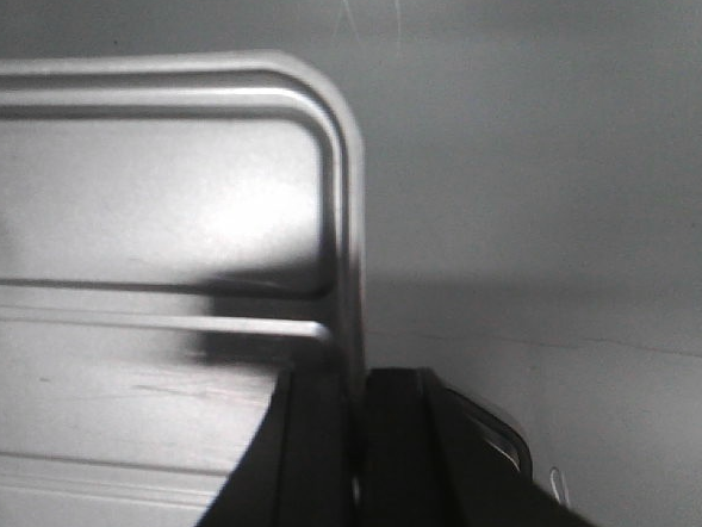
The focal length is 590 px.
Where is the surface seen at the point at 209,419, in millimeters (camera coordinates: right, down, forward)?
(-34, 38, 143)

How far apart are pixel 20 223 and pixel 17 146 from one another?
0.058 feet

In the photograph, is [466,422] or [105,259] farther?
[105,259]

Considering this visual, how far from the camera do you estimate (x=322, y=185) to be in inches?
4.56

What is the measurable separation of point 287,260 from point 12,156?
0.065 meters

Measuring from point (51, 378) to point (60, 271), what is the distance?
30 mm

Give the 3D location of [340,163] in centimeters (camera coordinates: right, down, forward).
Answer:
(-0.2, -1.9, 11.2)

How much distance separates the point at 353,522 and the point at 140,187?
86 mm

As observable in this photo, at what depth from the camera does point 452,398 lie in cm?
10.3

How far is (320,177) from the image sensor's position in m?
0.116

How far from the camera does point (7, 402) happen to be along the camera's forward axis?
0.151 metres

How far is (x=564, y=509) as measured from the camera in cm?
7.3

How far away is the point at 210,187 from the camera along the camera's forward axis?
127mm

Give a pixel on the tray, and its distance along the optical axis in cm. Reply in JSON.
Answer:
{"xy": [148, 199], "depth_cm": 13.0}

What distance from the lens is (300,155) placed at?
115mm

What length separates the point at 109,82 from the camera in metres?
0.111

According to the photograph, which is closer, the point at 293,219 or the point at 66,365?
the point at 293,219

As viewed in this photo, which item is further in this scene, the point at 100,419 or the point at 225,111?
the point at 100,419
